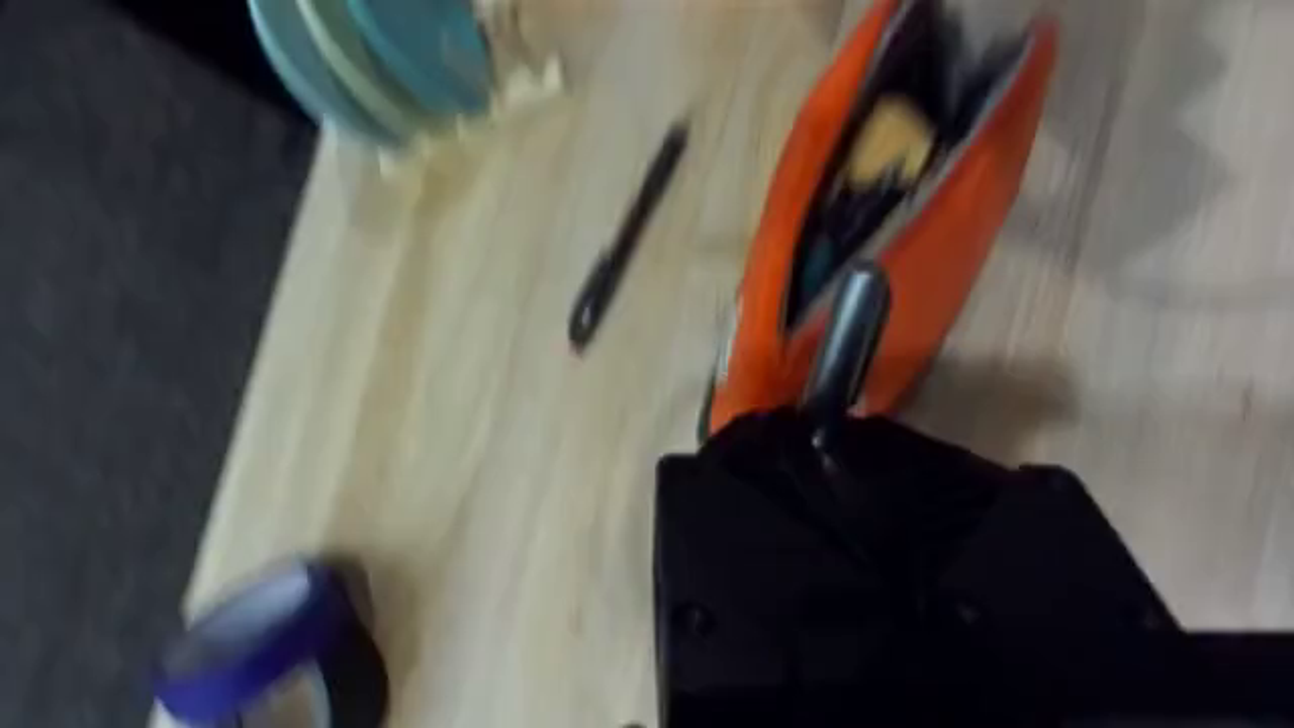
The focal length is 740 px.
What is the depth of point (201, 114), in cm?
172.6
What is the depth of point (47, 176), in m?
1.871
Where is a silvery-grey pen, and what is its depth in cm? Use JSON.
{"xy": [846, 348], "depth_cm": 18.1}
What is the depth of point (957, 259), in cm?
29.1
